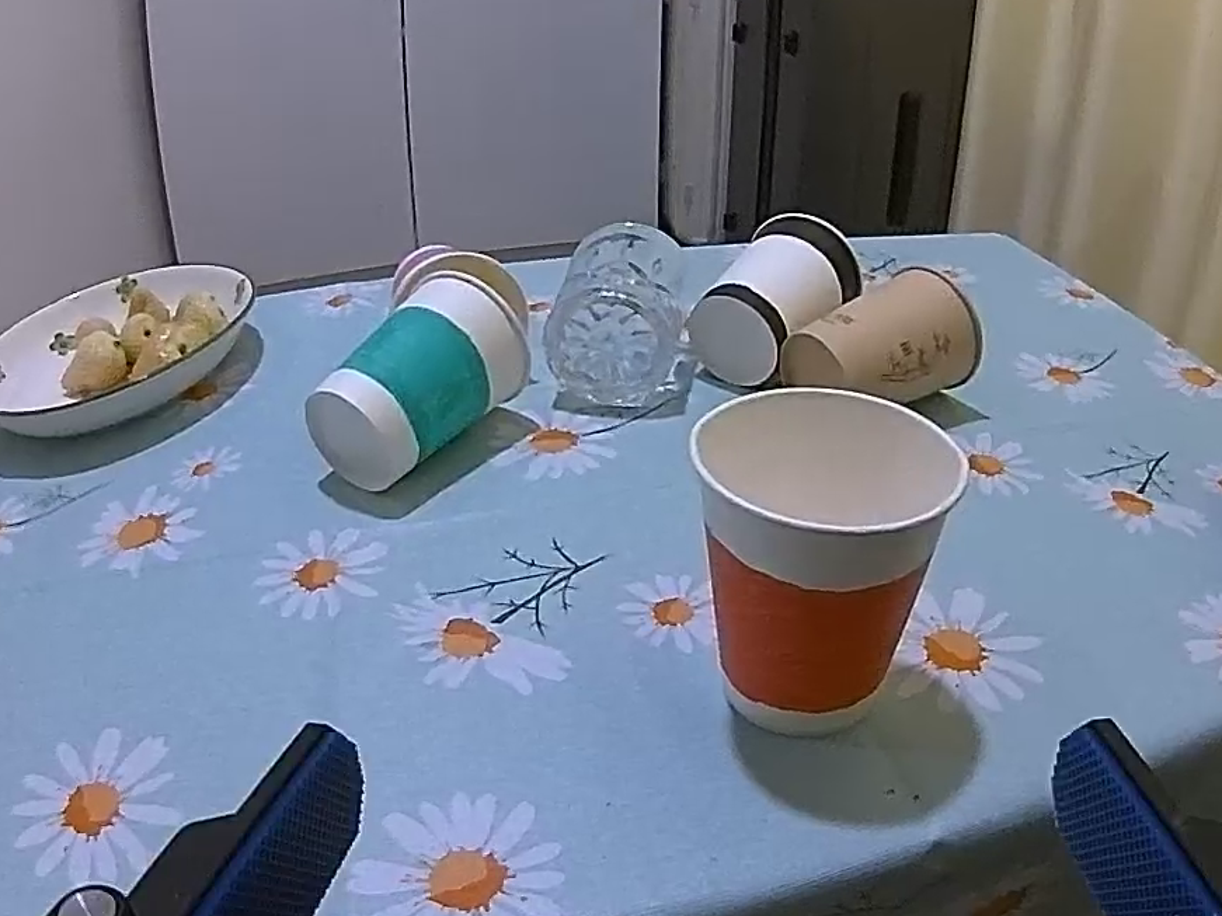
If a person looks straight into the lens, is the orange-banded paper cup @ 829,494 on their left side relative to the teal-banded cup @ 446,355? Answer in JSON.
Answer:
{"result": "yes"}
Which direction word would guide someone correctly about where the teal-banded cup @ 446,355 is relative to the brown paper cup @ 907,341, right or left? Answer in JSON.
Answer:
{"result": "left"}
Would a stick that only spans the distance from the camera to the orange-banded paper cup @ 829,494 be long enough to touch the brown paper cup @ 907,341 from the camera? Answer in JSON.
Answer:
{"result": "no"}
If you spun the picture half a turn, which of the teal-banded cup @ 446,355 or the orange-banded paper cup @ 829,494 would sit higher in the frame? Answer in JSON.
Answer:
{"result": "the orange-banded paper cup"}
